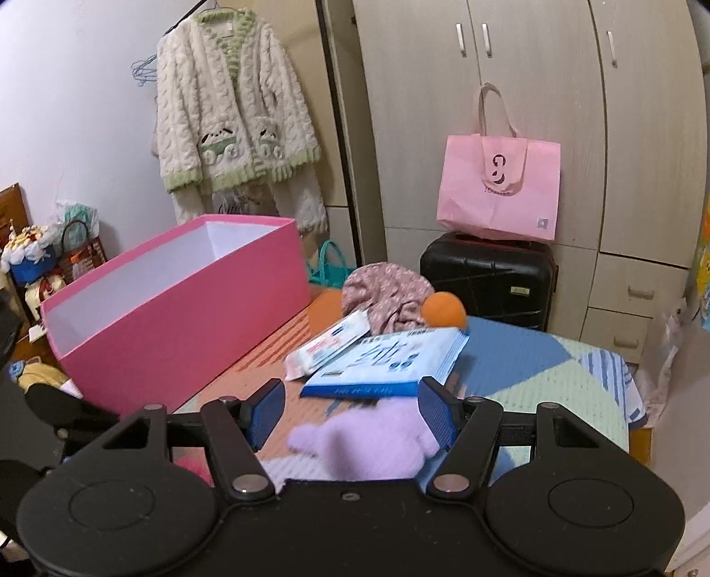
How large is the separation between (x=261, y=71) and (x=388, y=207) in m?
0.660

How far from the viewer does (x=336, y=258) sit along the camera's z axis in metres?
1.440

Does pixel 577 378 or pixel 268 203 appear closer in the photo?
pixel 577 378

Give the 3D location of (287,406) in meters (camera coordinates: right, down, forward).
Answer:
(-0.058, 0.101, 0.276)

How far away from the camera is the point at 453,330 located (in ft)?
0.880

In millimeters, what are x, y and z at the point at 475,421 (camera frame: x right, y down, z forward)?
(33, 35, 83)

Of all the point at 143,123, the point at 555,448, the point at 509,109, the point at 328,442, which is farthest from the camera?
the point at 143,123

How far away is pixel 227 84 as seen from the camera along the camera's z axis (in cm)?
88.8

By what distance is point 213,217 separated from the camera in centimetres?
47.1

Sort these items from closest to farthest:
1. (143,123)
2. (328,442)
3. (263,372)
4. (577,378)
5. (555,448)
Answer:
(555,448) → (328,442) → (577,378) → (263,372) → (143,123)

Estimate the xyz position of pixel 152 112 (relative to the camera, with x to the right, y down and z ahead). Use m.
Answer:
(-0.942, -0.843, 1.237)

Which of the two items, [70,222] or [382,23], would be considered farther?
[70,222]

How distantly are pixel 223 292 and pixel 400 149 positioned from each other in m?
0.841

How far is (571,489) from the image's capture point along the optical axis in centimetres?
4.4

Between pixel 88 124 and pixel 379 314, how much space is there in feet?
5.110

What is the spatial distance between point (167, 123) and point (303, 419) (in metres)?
0.966

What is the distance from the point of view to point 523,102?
735 millimetres

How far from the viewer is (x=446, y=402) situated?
0.106 m

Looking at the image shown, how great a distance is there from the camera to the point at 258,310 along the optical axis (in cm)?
35.5

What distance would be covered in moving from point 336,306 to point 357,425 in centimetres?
21.7

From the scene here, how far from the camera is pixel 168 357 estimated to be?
0.267m

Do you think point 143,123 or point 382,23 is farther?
point 143,123

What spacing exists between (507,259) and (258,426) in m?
0.792
